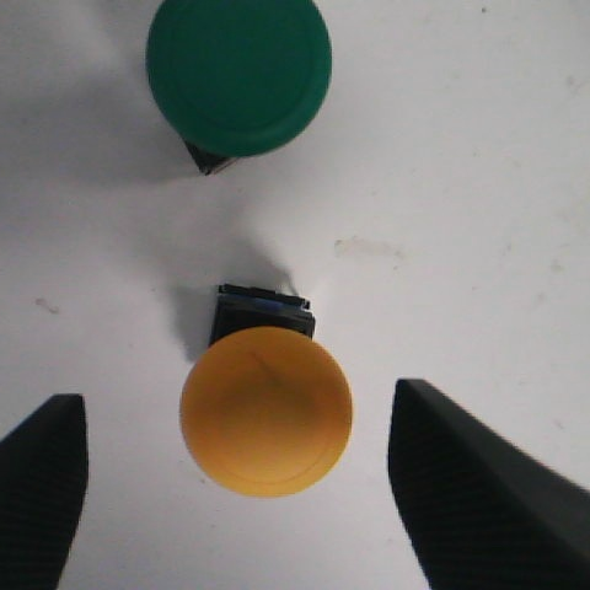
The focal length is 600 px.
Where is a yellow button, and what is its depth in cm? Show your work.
Pixel: (264, 396)
Edges: (181, 411), (350, 411)
Size in the image = 350 - 181 = 169 px
Physical size ≈ 3.7 cm
Depth = focal length × physical size / size in the image = 600 × 3.7 / 169 = 13.1 cm
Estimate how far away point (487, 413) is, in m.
0.214
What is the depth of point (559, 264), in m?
0.213
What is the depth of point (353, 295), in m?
0.206
